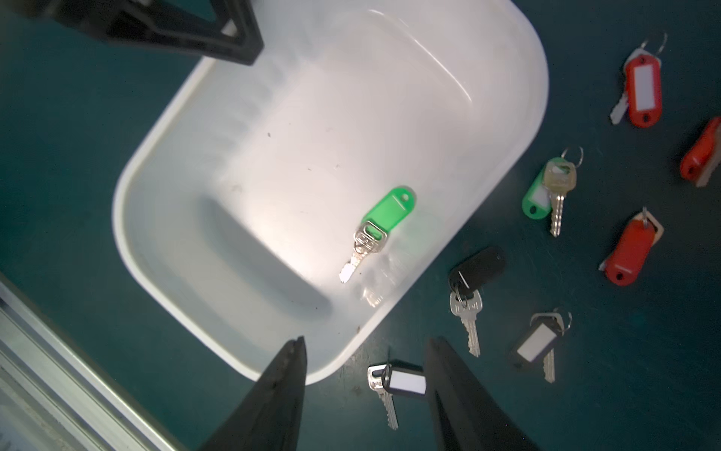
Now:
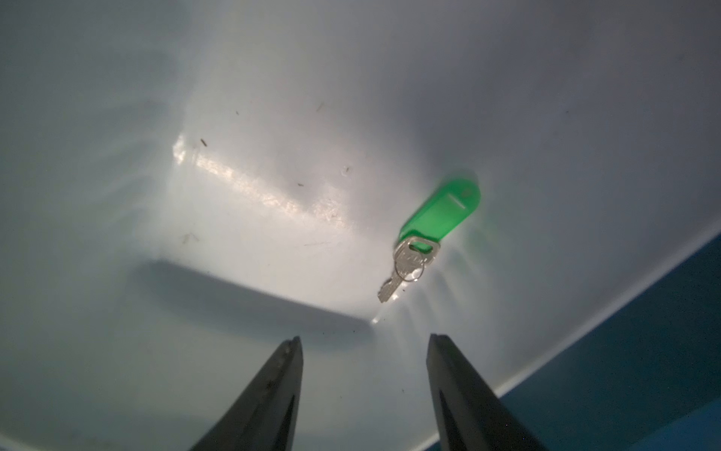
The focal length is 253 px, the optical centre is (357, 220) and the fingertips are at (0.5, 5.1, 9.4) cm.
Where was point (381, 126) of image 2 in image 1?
[357, 147]
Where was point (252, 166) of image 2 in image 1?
[285, 153]
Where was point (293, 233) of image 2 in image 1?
[296, 201]
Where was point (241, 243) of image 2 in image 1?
[266, 200]
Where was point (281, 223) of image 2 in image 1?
[292, 193]
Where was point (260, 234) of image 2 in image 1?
[278, 196]
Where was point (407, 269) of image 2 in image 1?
[364, 249]
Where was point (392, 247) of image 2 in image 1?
[356, 230]
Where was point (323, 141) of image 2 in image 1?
[326, 149]
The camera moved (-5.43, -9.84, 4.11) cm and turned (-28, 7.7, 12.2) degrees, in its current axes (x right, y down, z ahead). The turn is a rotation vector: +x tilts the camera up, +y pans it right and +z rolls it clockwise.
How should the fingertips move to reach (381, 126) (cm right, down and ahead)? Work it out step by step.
In image 1: (357, 147)
Lens distortion: small
Without the rotation = (357, 147) rotated by (28, -7.7, -12.2) degrees = (279, -20)
Disparity in y = -20 − 126 = -146 px
Pixels from centre = -20 − 220 = -240 px
Depth = (focal length × move down − pixels from centre × move ahead) ÷ disparity = (253 × (-9.84) − (-240) × 4.11) ÷ (-146) = (-2489.52 − (-986.4)) ÷ (-146) = -1503.12 ÷ (-146) = 10.3 cm
Right of the camera ≈ 1.0 cm
Down from the camera ≈ -3.6 cm
Offset = (right, down, depth) − fingertips = (1.0, -3.6, 10.3) − (0.5, 5.1, 9.4) = (0.5, -8.7, 0.9) cm
Would closing now pinch that exact spot? no
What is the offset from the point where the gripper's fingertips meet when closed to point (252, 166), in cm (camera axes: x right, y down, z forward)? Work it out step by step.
In image 1: (285, 153)
Lens distortion: small
Without the rotation = (285, 153) rotated by (28, -7.7, -12.2) degrees = (183, 7)
Disparity in y = 7 − 166 = -159 px
Pixels from centre = 7 − 220 = -213 px
Depth = (focal length × move down − pixels from centre × move ahead) ÷ disparity = (253 × (-9.84) − (-213) × 4.11) ÷ (-159) = (-2489.52 − (-875.43)) ÷ (-159) = -1614.09 ÷ (-159) = 10.2 cm
Right of the camera ≈ -4.3 cm
Down from the camera ≈ -2.0 cm
Offset = (right, down, depth) − fingertips = (-4.3, -2.0, 10.2) − (0.5, 5.1, 9.4) = (-4.8, -7.1, 0.8) cm
Would closing now pinch that exact spot? no
